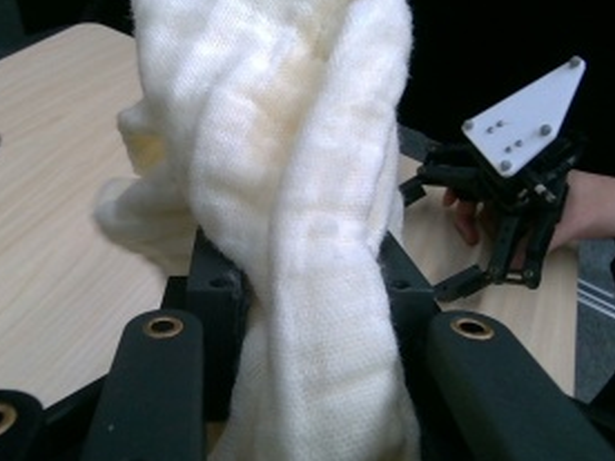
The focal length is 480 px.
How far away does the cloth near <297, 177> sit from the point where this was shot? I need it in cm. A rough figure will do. 8cm
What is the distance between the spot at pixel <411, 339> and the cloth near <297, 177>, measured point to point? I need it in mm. 33mm
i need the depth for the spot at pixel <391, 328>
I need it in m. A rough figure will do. 0.08m
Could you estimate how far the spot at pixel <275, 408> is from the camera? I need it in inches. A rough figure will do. 3in
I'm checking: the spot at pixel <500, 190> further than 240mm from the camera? yes
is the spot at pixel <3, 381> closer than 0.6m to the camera yes
